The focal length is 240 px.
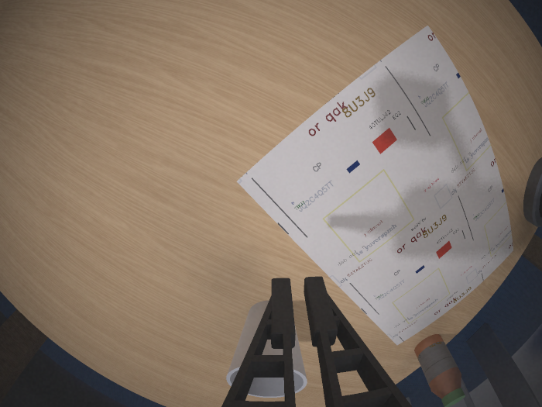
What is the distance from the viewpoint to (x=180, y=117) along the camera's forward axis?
165 mm

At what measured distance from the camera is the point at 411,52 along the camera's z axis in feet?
0.45

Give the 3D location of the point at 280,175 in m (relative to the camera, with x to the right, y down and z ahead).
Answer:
(0.007, -0.021, 0.179)

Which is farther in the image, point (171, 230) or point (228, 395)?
point (171, 230)

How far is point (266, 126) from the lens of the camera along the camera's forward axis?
0.17 m

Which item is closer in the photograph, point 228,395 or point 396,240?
point 228,395

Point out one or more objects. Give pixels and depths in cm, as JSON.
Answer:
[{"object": "bottle", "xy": [440, 370], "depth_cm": 19.6}]

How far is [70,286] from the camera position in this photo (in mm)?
243

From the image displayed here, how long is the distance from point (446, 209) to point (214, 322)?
0.27 m

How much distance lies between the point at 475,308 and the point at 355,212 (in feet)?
0.91

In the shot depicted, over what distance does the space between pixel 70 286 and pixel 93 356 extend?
0.711ft

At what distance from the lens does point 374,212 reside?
0.612ft

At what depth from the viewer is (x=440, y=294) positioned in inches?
8.66

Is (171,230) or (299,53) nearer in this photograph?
(299,53)

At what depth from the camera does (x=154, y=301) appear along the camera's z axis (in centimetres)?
23.4

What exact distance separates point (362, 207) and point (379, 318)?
14.4 cm

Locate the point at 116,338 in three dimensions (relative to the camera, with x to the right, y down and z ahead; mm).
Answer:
(-241, 211, 275)

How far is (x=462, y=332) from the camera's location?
136.7 centimetres
